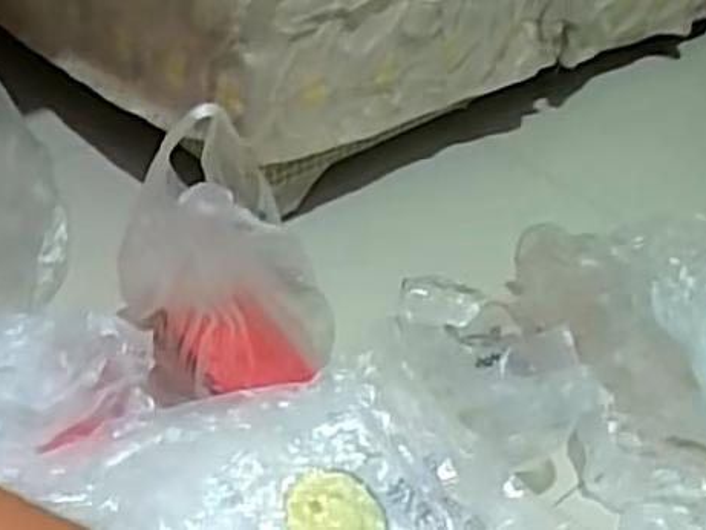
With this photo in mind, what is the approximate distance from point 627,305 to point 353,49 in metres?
0.43

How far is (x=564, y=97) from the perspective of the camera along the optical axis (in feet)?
4.94

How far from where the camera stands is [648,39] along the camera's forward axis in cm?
156.4

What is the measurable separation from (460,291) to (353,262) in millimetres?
277

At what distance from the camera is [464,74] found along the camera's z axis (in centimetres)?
128.0

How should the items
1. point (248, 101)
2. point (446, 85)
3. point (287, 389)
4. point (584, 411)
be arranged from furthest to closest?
point (446, 85) → point (248, 101) → point (584, 411) → point (287, 389)

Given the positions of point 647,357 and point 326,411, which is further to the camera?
point 647,357

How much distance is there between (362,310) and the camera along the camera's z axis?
1308mm

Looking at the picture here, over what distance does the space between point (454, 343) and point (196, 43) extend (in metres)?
0.45

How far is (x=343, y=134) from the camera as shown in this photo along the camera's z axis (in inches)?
47.10

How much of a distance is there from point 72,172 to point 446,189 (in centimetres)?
51.0

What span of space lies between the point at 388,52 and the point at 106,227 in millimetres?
390

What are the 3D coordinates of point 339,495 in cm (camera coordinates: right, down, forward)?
(-1.1, 17.8, 74.9)

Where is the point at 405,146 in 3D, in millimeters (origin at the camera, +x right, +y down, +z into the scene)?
(70, -161, 1316)

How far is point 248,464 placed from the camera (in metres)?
0.74

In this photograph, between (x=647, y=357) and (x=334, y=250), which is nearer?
(x=647, y=357)

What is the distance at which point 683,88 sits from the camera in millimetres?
1495

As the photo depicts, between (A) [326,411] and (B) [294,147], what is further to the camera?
(B) [294,147]

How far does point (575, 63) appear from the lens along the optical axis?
4.747 ft

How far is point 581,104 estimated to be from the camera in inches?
58.09

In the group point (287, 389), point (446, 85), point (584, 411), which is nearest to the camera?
point (287, 389)

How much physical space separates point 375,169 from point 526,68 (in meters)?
0.25

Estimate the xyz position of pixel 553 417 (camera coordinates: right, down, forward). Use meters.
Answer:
(0.190, 0.145, 0.924)
